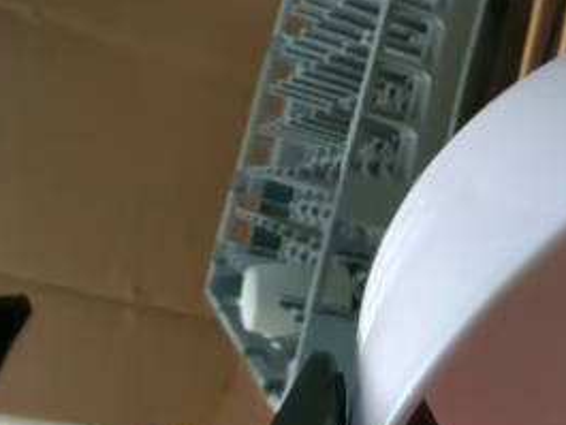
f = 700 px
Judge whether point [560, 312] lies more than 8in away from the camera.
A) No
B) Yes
A
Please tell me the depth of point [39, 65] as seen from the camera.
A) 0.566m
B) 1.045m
B
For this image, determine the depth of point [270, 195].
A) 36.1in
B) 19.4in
A
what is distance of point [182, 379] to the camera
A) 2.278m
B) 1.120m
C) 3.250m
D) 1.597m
B
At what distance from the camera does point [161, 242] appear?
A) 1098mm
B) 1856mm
A
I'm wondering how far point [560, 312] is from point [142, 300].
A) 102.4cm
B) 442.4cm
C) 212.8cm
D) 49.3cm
A
